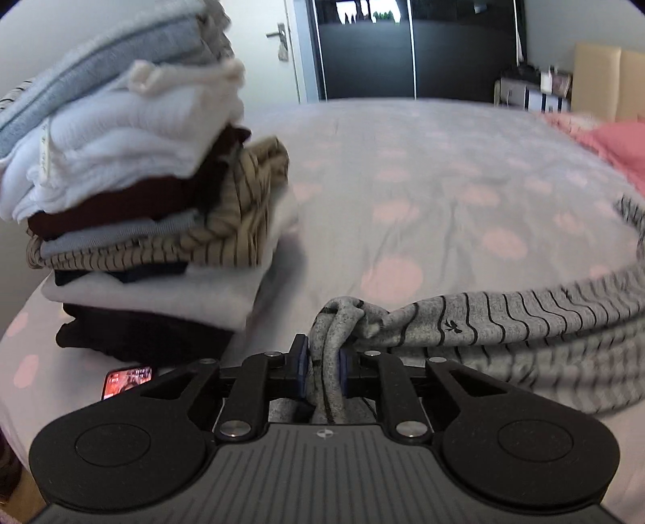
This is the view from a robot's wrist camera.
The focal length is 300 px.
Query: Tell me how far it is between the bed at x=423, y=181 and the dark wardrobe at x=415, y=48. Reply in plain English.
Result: roughly 207.0 cm
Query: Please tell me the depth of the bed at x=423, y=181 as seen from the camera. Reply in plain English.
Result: Its depth is about 52.6 cm.
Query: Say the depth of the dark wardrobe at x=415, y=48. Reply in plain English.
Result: 179.9 cm, roughly.
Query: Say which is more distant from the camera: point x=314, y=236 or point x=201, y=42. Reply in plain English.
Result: Point x=314, y=236, by depth.
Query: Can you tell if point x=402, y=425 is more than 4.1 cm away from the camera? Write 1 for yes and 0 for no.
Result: 1
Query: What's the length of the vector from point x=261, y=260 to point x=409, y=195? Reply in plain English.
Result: Looks like 33.5 cm.
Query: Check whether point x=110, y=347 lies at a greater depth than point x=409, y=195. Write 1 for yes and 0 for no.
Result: 0
